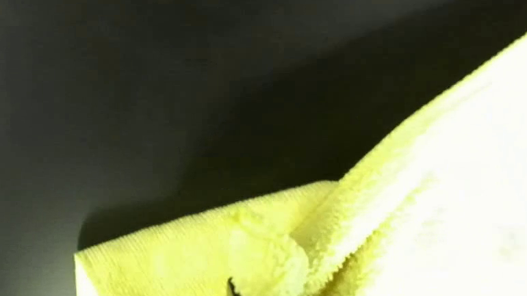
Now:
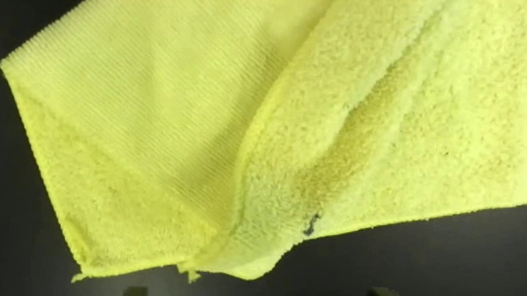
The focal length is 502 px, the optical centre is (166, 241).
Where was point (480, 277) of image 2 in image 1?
out of view
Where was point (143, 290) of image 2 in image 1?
on the gripper
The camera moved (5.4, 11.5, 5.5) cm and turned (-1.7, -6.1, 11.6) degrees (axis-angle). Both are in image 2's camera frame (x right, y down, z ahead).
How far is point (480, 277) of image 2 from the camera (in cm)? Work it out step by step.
Match in image 1: out of view, so can't triangulate
Depth by eye ≈ 26.1 cm
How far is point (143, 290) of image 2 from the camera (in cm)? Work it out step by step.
Match in image 1: it moves with the camera, so can't triangulate
Depth by eye ≈ 15.6 cm
